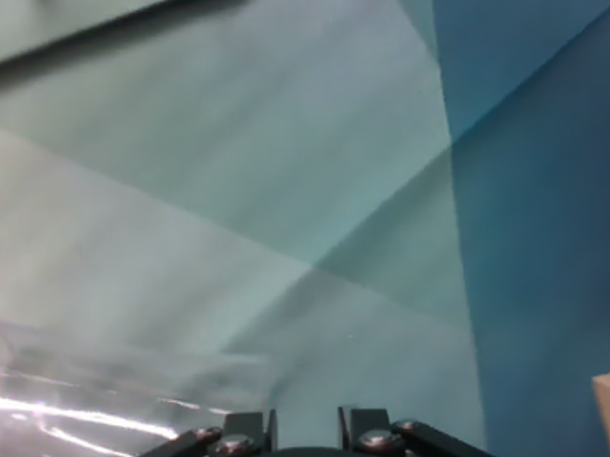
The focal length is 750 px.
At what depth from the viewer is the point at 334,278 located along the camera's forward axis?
1.196 ft

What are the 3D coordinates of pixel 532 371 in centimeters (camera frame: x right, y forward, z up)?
(11.2, 36.8, -7.0)

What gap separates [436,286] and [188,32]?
172 millimetres

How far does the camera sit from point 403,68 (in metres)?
0.365

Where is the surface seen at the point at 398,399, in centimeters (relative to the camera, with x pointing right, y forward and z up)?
(4.5, 36.6, -8.3)

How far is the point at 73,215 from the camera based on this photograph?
36.0cm

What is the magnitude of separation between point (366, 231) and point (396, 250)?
1.7cm

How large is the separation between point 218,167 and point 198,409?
4.59 inches

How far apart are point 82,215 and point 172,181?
45mm

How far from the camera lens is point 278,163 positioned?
1.191 feet

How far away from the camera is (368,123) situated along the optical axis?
36.4 cm

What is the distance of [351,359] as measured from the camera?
365 millimetres

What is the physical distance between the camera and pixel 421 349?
0.367 metres

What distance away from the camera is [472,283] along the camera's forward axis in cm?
36.7

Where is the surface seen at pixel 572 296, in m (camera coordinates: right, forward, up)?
(0.132, 0.369, -0.034)

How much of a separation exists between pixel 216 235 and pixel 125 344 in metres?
0.068

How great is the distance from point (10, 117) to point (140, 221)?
78 millimetres

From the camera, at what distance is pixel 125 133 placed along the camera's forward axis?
0.360 metres
